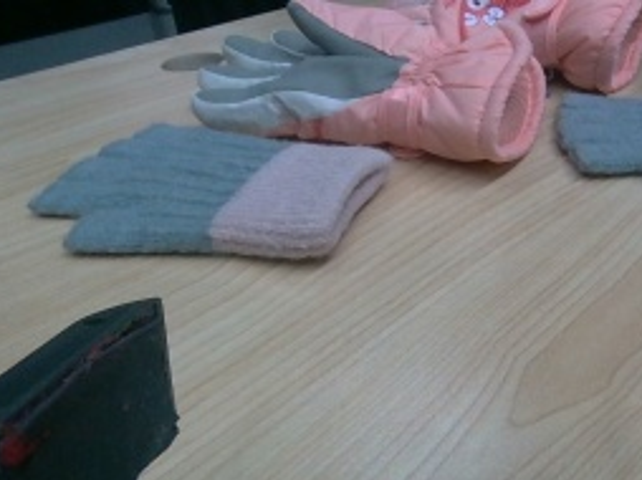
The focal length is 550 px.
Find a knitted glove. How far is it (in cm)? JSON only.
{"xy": [185, 188], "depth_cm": 24.8}
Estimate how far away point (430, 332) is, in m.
0.185
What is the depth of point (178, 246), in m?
0.224
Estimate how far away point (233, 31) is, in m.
0.502
